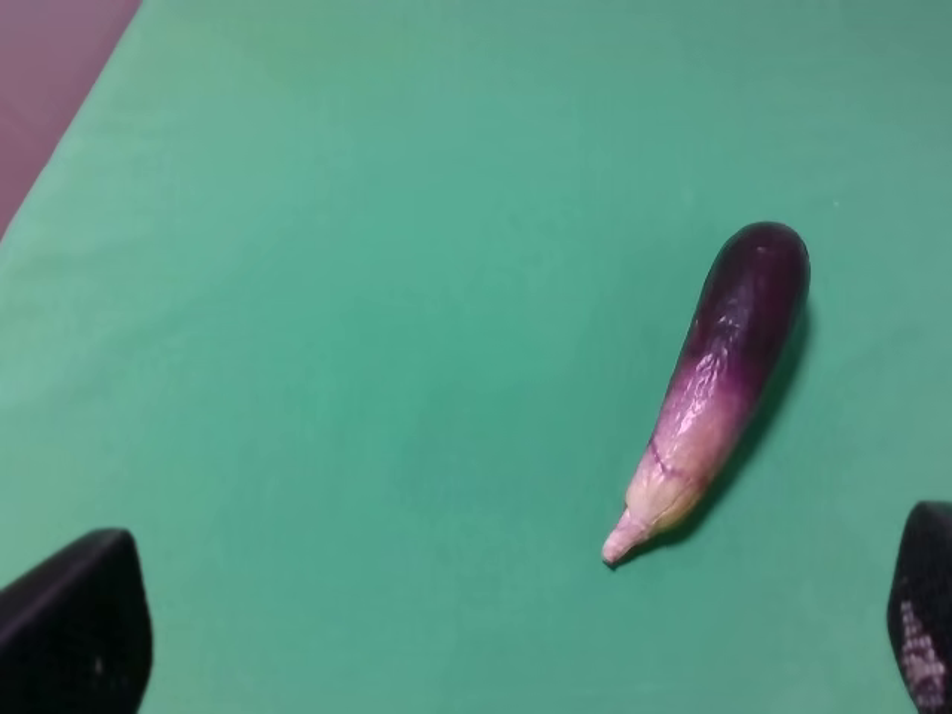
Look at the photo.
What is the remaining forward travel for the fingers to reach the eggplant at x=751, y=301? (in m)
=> 0.246
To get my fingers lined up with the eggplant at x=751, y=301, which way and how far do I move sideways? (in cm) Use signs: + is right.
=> 10.7
